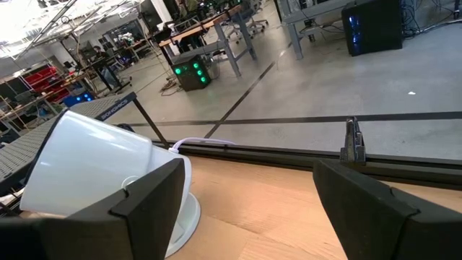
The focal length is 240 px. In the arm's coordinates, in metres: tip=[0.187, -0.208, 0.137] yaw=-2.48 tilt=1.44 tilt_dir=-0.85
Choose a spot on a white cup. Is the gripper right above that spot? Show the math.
White cup: pixel (94, 166)
Going straight down, the gripper lands: below the image
Offset right in the image ≈ -0.153 m
Offset up in the image ≈ 0.088 m
Image right, in the arm's axes = (cos(yaw), sin(yaw)) = (cos(-2.48), sin(-2.48)) = (-0.789, -0.614)
Image up, in the arm's axes = (-sin(yaw), cos(yaw)) = (0.614, -0.789)
Move = offset right × image right + offset up × image up = -0.153 × (-0.789, -0.614) + 0.088 × (0.614, -0.789) = (0.175, 0.025) m
New position = tip + move = (0.187, -0.208) + (0.175, 0.025) = (0.362, -0.183) m
Distance to move = √(0.175² + 0.025²) = 0.177 m
Lined up (within 0.02 m)? 0.177 ≥ 0.02, so no
